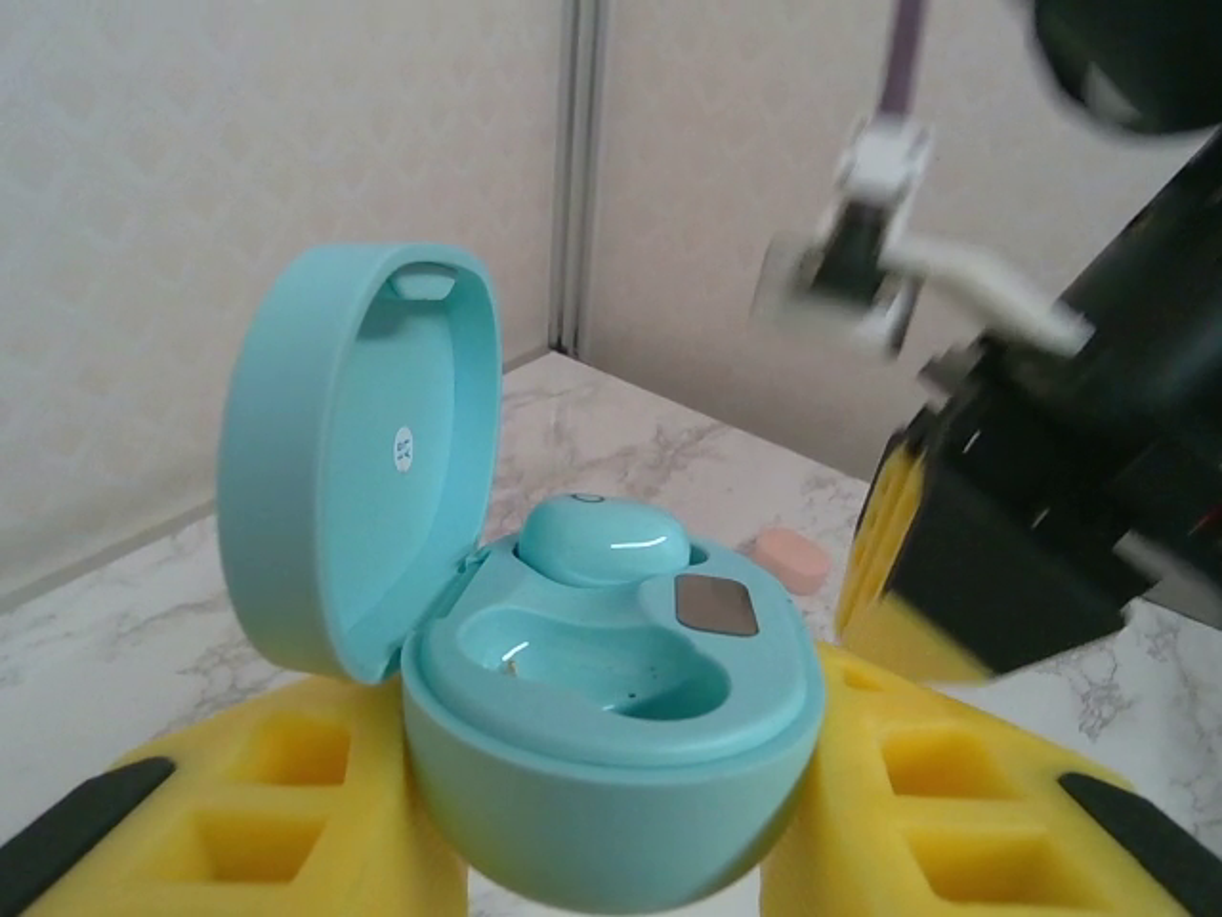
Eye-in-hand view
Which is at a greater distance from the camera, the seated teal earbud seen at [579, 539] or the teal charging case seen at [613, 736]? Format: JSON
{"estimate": "seated teal earbud"}
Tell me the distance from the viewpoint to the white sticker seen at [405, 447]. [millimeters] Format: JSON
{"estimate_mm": 88}
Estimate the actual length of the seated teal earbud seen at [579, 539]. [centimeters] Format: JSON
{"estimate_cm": 2.0}
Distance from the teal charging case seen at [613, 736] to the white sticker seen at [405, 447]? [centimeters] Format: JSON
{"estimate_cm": 4.6}
